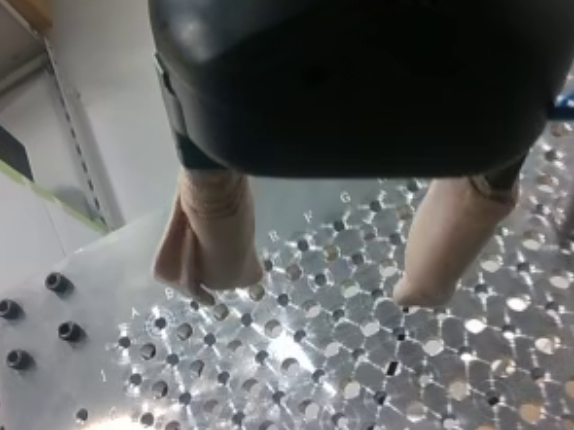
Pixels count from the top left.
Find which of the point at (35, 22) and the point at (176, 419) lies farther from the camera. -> point at (35, 22)
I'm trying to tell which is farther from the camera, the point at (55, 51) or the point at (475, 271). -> point at (55, 51)
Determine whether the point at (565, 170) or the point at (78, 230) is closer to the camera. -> point at (565, 170)
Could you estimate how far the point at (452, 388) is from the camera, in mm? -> 238
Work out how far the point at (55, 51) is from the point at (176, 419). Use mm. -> 1346
